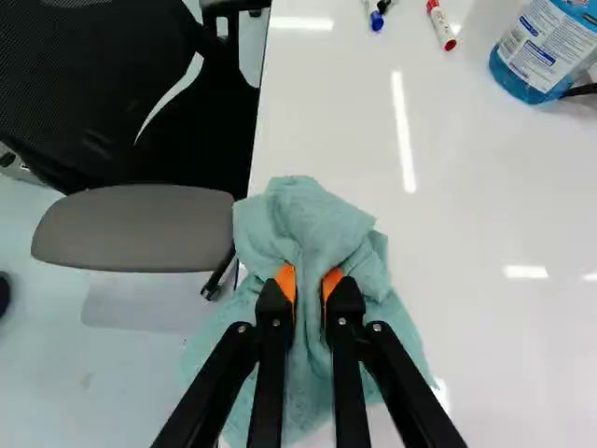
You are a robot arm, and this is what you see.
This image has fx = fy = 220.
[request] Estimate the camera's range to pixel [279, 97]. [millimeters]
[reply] Its depth is about 298 mm.
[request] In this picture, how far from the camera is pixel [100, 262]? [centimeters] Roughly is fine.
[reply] 22 cm or so.
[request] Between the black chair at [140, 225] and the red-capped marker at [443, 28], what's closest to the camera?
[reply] Closer: the black chair
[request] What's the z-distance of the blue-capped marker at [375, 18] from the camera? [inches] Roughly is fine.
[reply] I'd say 13 in.
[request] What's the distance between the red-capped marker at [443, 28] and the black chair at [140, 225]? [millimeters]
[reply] It comes to 502 mm.
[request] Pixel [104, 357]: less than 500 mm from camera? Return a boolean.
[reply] false
